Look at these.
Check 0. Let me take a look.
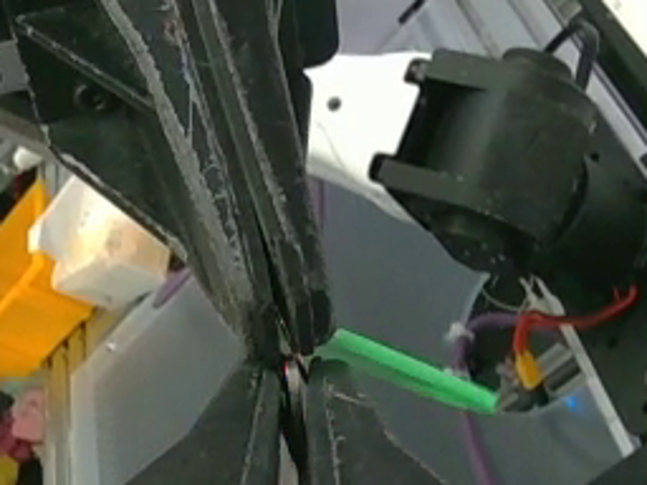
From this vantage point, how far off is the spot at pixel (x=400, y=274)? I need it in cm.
63.0
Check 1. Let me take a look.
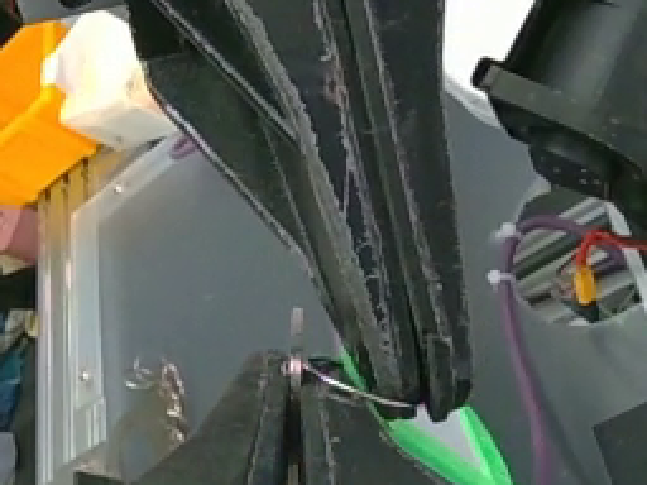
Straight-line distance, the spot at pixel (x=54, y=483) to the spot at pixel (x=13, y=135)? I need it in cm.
31.0
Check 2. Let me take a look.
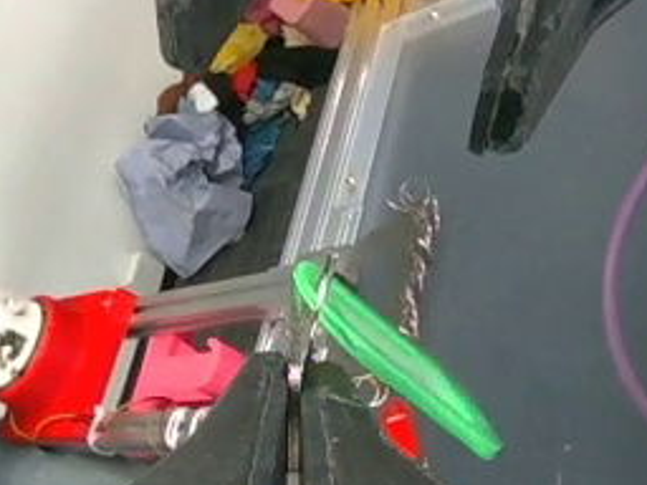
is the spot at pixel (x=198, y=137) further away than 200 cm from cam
yes
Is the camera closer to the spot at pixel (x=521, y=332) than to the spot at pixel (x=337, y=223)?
yes
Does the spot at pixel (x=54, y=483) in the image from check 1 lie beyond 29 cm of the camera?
yes
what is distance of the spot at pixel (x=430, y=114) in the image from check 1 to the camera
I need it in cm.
12.3
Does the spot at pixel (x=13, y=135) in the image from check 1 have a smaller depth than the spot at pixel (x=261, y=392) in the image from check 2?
no
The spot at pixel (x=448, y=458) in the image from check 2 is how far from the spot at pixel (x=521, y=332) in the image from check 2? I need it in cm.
9.3
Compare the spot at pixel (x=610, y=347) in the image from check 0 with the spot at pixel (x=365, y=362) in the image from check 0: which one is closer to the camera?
spot at pixel (x=365, y=362) in the image from check 0
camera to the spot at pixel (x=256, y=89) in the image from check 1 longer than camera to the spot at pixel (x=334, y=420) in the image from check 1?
yes
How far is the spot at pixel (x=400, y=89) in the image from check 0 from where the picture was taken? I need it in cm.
43.2
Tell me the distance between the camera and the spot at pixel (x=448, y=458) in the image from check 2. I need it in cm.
62.9
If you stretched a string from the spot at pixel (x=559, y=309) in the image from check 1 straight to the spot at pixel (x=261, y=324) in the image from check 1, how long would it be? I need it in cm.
22.5
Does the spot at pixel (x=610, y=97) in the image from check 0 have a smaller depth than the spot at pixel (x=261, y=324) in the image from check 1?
yes
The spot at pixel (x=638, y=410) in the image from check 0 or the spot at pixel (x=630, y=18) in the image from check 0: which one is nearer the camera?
spot at pixel (x=638, y=410) in the image from check 0
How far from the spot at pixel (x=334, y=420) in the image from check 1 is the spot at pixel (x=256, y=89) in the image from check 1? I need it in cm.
5.1
